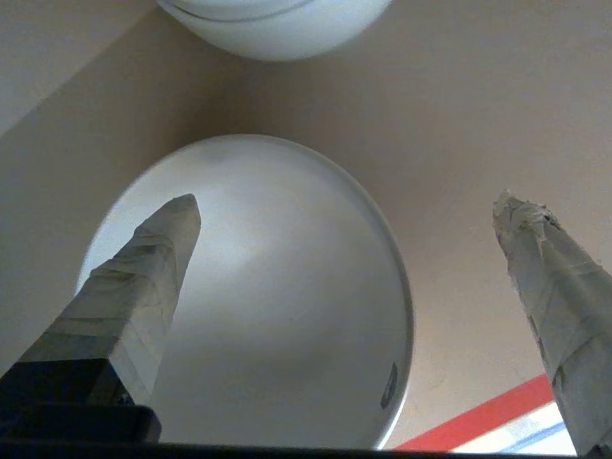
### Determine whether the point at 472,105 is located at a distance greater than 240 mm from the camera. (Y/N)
N

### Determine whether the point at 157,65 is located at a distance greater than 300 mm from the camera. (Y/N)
N

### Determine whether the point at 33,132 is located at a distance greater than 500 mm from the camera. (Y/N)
N

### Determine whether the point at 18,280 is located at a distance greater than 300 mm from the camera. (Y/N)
N

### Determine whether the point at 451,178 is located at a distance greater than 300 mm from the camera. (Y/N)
N

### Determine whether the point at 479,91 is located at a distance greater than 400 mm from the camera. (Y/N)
N

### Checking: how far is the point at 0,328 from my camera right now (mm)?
Roughly 240 mm

